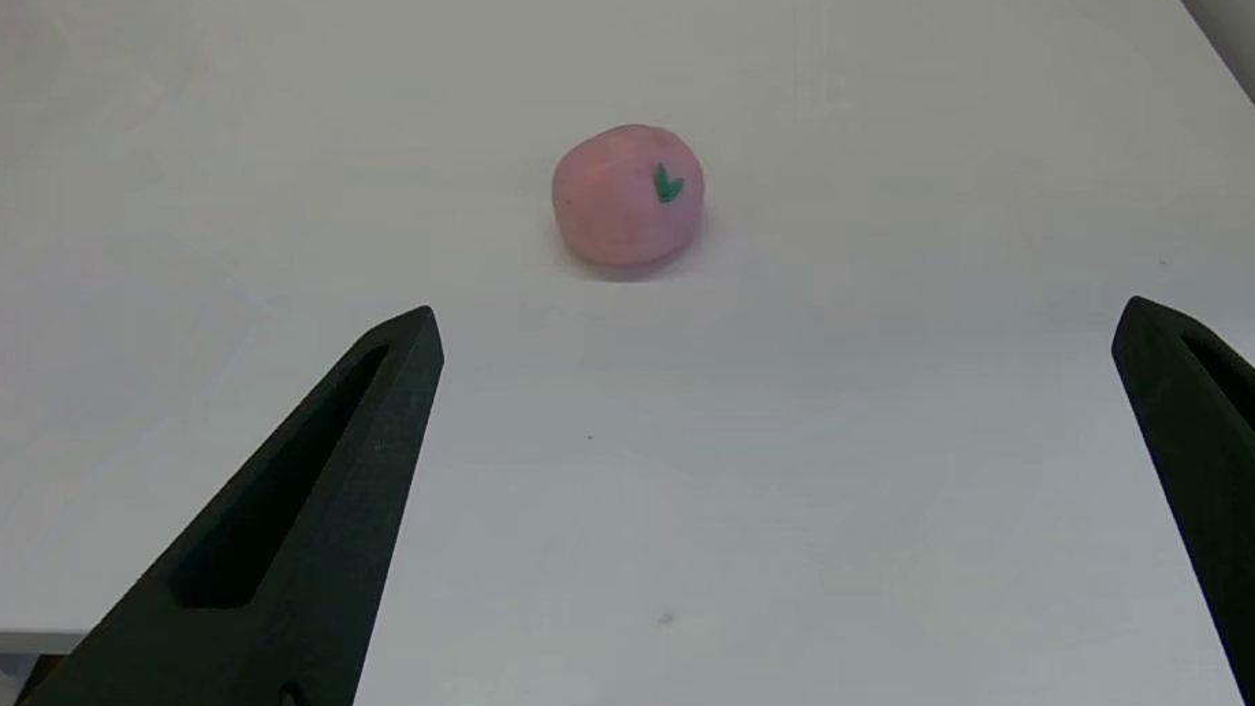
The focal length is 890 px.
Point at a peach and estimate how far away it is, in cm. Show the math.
Position in the image: (629, 179)
Opposite edges: (552, 196), (703, 196)
Size in the image = 703 - 552 = 151 px
Physical size ≈ 6.1 cm
Distance = focal length * physical size / size in the image = 890 * 6.1 / 151 = 36.0 cm
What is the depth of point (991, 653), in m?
0.257
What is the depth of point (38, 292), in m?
0.341
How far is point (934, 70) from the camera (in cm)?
49.2
